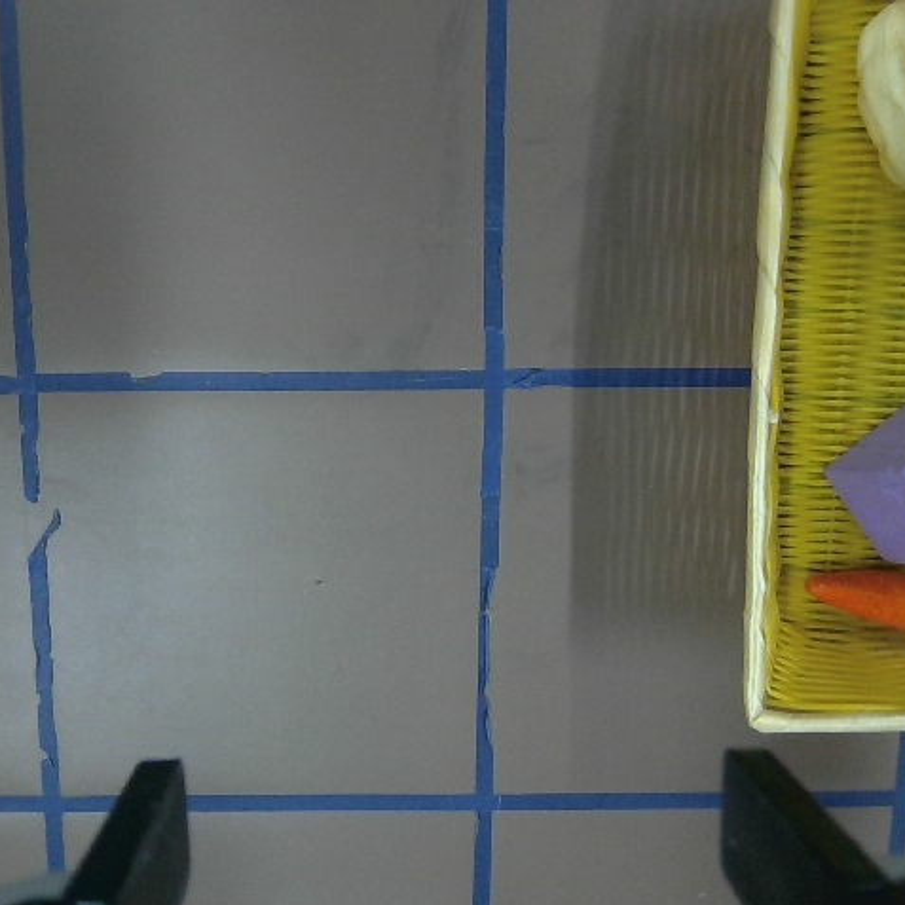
Query: What's the straight-line gap from fingertip to the yellow tray at pixel (869, 312)?
A. 189.5 centimeters
B. 86.3 centimeters
C. 415.9 centimeters
D. 39.3 centimeters
Result: D.
